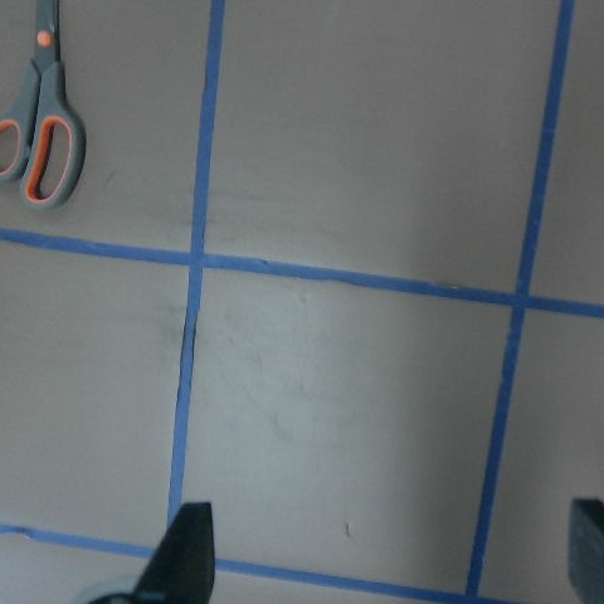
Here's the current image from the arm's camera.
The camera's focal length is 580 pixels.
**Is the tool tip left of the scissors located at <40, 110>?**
no

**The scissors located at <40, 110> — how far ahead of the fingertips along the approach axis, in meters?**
0.283 m

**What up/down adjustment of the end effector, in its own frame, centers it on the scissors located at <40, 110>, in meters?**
up 0.170 m

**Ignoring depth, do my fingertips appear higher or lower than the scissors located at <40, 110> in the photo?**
lower

